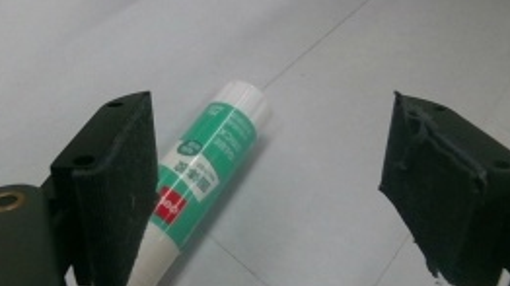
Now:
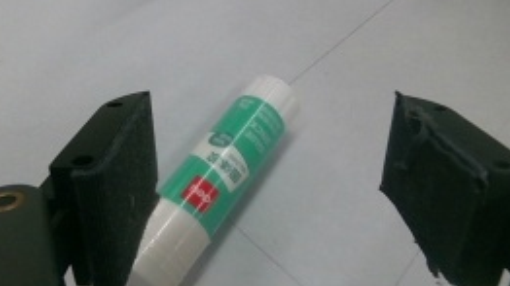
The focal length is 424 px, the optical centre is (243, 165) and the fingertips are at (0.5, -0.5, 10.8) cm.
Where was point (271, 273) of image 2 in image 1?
[245, 281]
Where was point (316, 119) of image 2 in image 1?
[291, 123]
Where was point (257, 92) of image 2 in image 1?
[227, 98]
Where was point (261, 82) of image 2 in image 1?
[232, 88]
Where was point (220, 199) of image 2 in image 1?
[189, 209]
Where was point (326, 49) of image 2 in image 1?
[301, 51]
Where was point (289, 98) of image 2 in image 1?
[260, 103]
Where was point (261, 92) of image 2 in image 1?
[231, 98]
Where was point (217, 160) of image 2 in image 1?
[185, 170]
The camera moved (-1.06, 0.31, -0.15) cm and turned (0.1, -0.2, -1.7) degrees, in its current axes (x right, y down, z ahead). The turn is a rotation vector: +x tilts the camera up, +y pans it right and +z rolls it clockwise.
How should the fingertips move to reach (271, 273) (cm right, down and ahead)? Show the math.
Match in image 1: (245, 281)
Lens distortion: small
With the camera's turn undone = (245, 281) rotated by (-0.1, 0.2, 1.7) degrees = (243, 282)
Shift in x = 243 - 271 = -28 px
Pixels from centre = 243 - 243 = 0 px
Depth = (focal length * move right - pixels from centre * move ahead) / shift = (424 * (-1.06) - 0 * (-0.15)) / (-28) = (-449.44 - 0) / (-28) = -449.44 / (-28) = 16.1 cm
Right of the camera = (x - centre x) * depth / focal length = (271 - 243) * 16.1 / 424 = 1.1 cm
Down from the camera = (y - centre y) * depth / focal length = (273 - 165) * 16.1 / 424 = 4.1 cm
Offset = (right, down, depth) - fingertips = (1.1, 4.1, 16.1) - (0.5, -0.5, 10.8) = (0.6, 4.6, 5.3) cm
If I closed now, would that point be between the fingertips? no
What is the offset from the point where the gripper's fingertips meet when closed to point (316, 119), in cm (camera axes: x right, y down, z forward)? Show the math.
Match in image 1: (291, 123)
Lens distortion: small
With the camera's turn undone = (291, 123) rotated by (-0.1, 0.2, 1.7) degrees = (294, 125)
Shift in x = 294 - 316 = -22 px
Pixels from centre = 294 - 243 = 51 px
Depth = (focal length * move right - pixels from centre * move ahead) / shift = (424 * (-1.06) - 51 * (-0.15)) / (-22) = (-449.44 - (-7.65)) / (-22) = -441.79 / (-22) = 20.1 cm
Right of the camera = (x - centre x) * depth / focal length = (316 - 243) * 20.1 / 424 = 3.5 cm
Down from the camera = (y - centre y) * depth / focal length = (119 - 165) * 20.1 / 424 = -2.2 cm
Offset = (right, down, depth) - fingertips = (3.5, -2.2, 20.1) - (0.5, -0.5, 10.8) = (3.0, -1.7, 9.3) cm
If I closed now, would that point be between the fingertips? no
